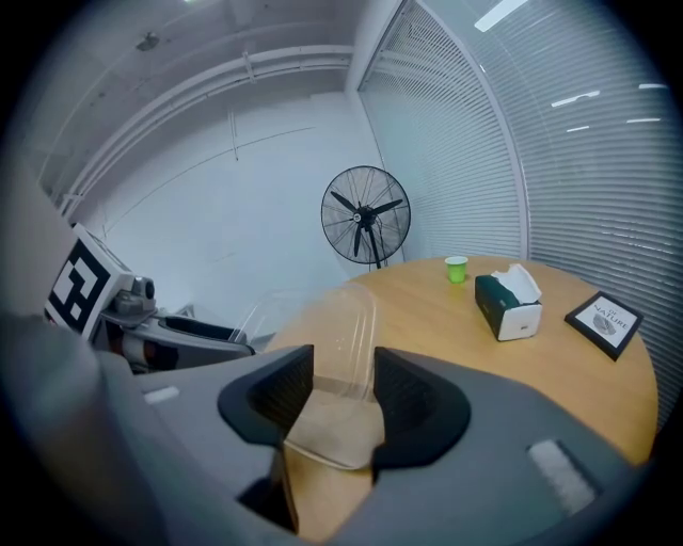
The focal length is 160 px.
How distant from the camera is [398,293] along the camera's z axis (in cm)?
53.5

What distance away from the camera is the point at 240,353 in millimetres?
109

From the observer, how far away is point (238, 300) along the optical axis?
5.152ft

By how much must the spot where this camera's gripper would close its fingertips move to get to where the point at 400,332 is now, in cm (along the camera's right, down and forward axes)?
(14.1, 9.5, 24.6)

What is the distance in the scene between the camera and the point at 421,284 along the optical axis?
55.1 centimetres

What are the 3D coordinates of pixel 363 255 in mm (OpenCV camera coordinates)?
(172, -123, 1394)

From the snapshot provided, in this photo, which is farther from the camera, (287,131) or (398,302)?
(287,131)

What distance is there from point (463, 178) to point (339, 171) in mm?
1208

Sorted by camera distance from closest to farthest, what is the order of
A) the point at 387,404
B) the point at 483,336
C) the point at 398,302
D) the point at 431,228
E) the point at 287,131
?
the point at 387,404 < the point at 483,336 < the point at 398,302 < the point at 431,228 < the point at 287,131

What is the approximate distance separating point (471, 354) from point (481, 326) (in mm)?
85

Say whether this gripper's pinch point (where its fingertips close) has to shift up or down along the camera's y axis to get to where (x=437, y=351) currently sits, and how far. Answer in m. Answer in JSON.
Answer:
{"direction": "down", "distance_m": 0.106}

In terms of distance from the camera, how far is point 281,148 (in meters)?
1.363

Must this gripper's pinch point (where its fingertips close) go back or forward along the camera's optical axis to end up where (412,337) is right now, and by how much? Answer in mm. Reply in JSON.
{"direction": "forward", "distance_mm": 219}

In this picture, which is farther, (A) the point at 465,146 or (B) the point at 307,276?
(B) the point at 307,276

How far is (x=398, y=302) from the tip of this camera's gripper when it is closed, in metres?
0.416

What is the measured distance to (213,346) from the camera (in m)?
0.095

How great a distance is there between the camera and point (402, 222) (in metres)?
1.090

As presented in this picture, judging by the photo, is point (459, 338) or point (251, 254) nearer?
point (459, 338)

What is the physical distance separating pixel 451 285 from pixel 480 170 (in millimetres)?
625

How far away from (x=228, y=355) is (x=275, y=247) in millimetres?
1603

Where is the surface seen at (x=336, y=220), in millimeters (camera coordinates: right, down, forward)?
(-61, -425, 1355)

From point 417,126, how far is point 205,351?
1359 mm

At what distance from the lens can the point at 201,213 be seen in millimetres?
1309

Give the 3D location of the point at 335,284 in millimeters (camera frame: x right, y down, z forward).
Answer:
(-90, 164, 1779)

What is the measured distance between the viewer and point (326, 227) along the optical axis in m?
1.432

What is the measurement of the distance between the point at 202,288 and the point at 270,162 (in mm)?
1538

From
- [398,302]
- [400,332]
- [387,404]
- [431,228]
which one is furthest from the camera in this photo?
[431,228]
